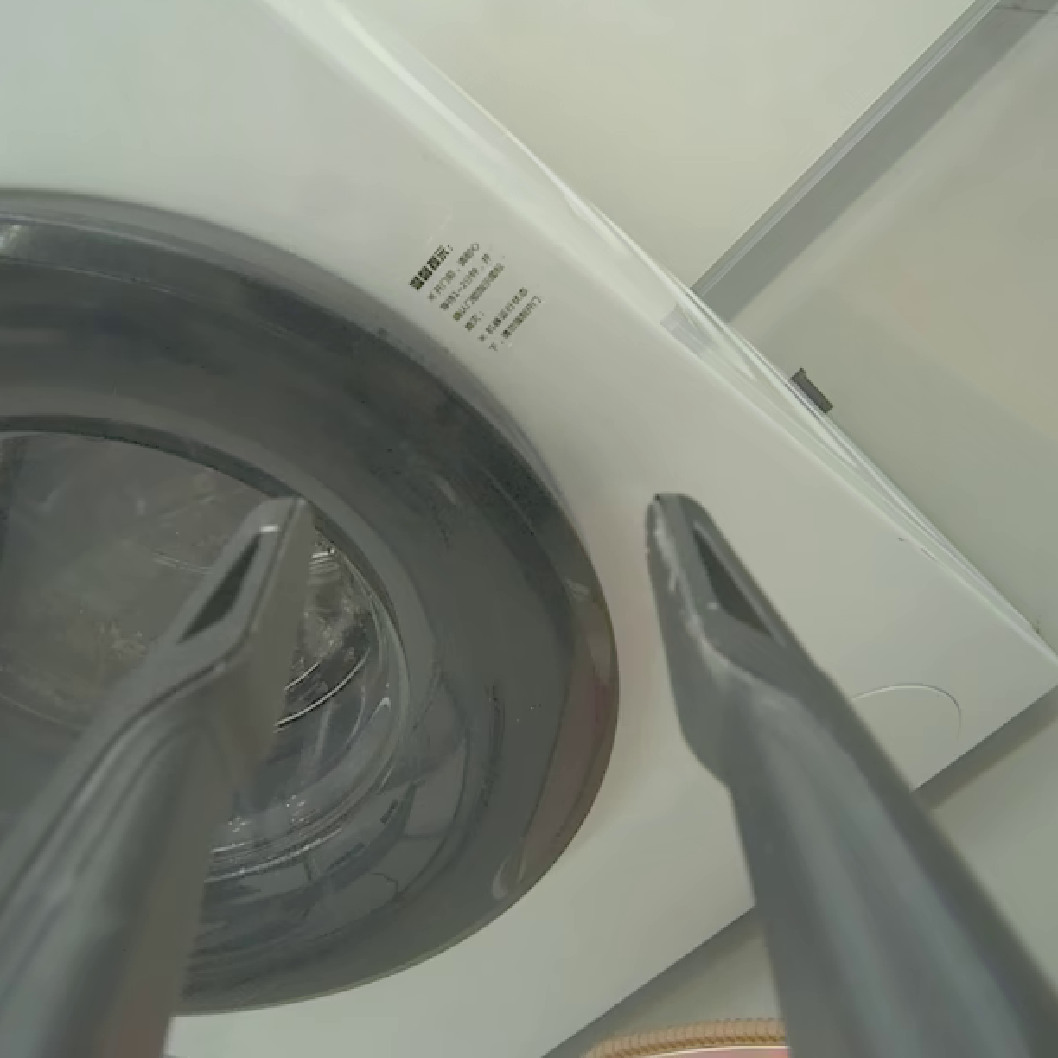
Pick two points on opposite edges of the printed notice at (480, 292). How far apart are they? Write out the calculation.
Physical span ≈ 4.8 cm
Opposite edges: (431, 254), (523, 325)
Span in the image = √((523 - 431)² + (325 - 254)²) = 116 px
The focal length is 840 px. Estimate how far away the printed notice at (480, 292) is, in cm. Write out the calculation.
Distance = focal length · physical span / span in the image = 840 · 4.8 / 116 = 34.8 cm
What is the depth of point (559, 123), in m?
0.903
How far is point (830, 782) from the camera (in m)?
0.072
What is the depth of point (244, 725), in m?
0.089
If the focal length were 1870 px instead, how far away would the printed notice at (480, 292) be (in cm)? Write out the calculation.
Distance = focal length · physical span / span in the image = 1870 · 4.8 / 116 = 77.4 cm
